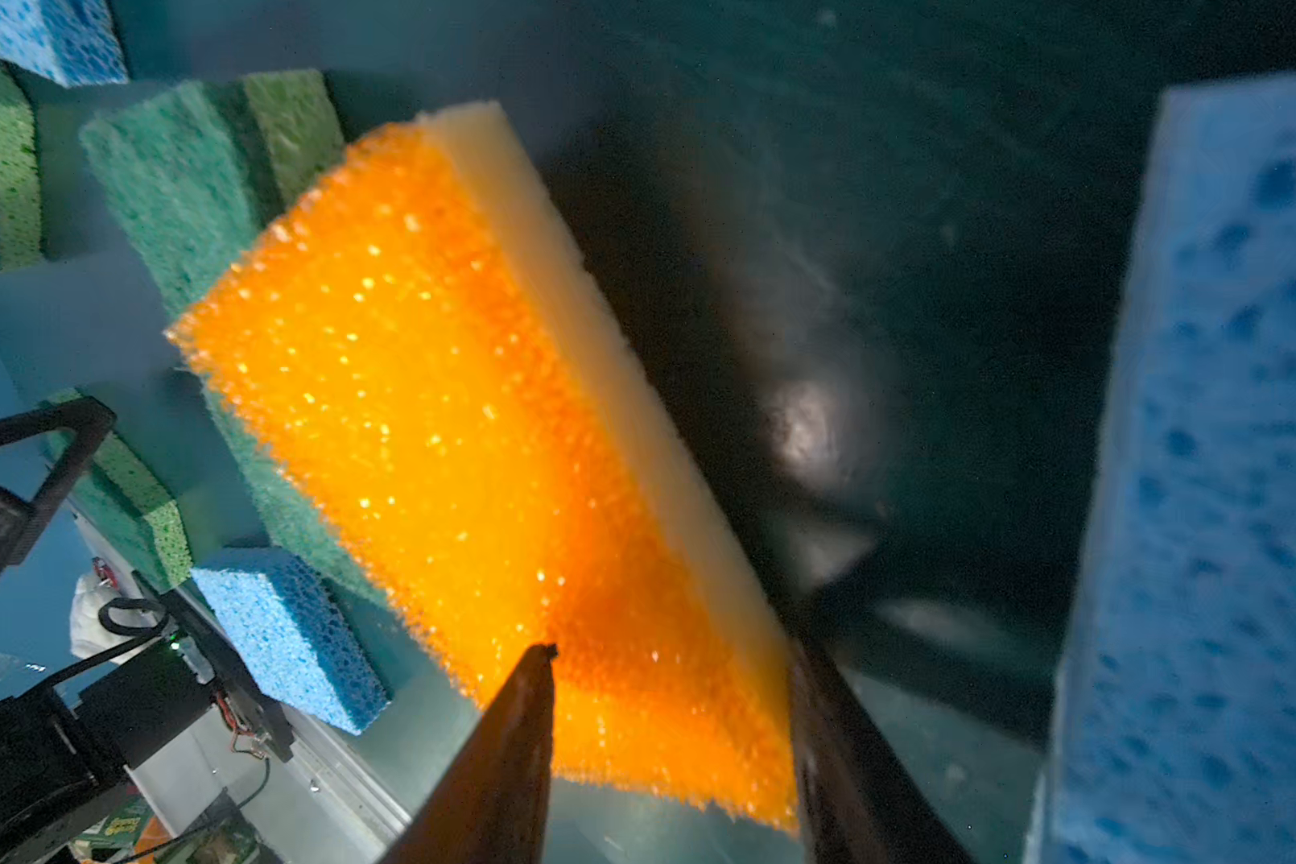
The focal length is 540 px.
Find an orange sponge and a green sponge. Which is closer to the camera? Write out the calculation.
Orange sponge: pixel (406, 341), depth ~ 7.9 cm
Green sponge: pixel (121, 498), depth ~ 29.9 cm
Comparison: 7.9 < 29.9
Closer: orange sponge
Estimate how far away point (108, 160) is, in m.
0.13
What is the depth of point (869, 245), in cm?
6.9
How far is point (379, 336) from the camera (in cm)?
8.2
